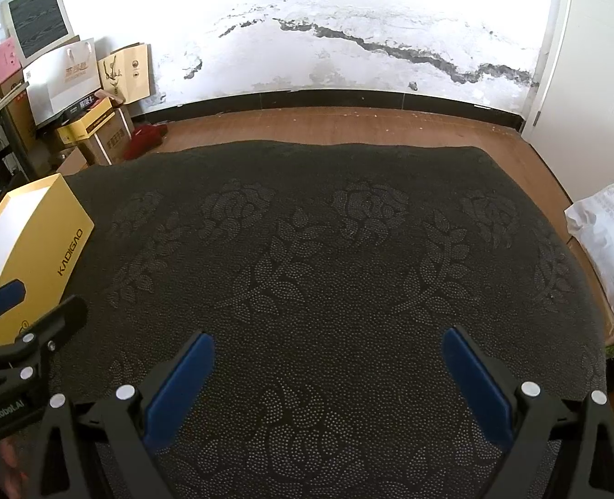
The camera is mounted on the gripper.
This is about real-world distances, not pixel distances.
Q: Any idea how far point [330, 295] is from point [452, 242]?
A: Roughly 15.2 cm in a straight line.
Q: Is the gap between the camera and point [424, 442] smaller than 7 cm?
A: no
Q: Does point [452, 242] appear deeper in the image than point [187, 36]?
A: no
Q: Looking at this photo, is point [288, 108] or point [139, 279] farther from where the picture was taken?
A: Point [288, 108], it's more distant.
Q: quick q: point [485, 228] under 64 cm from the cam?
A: yes
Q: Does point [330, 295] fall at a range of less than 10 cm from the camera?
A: no
